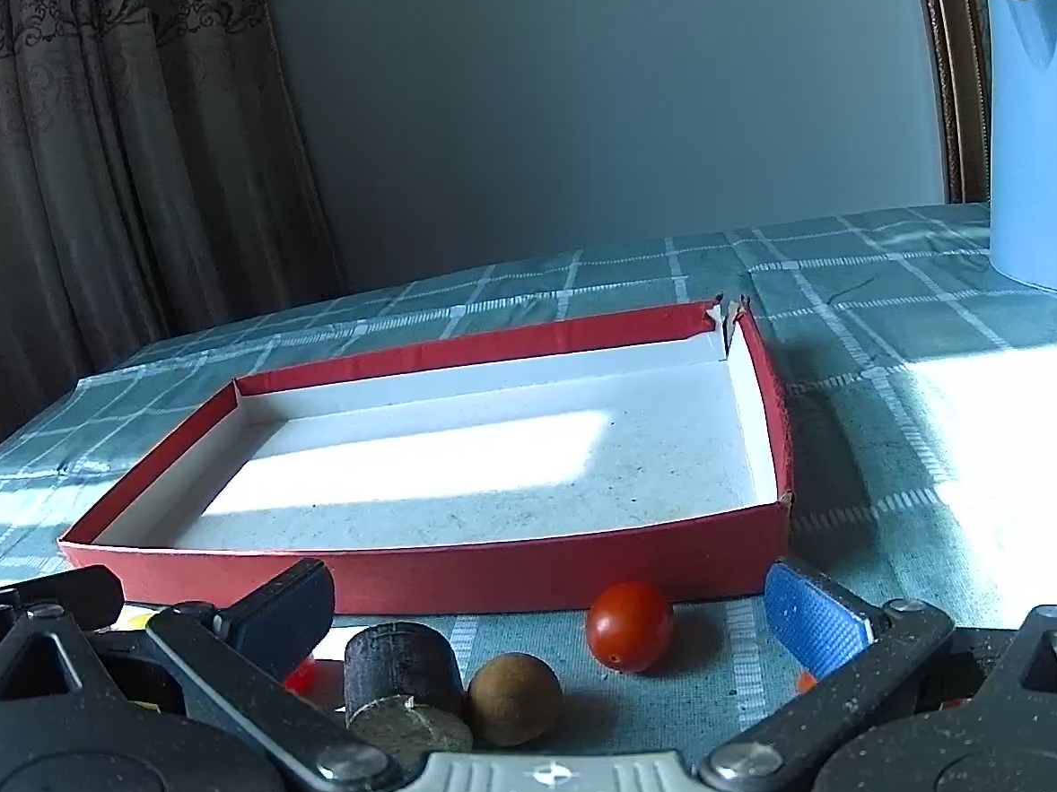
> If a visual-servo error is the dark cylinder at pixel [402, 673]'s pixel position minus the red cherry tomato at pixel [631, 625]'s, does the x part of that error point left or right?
left
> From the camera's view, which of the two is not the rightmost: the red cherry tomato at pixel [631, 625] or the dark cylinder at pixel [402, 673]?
the dark cylinder
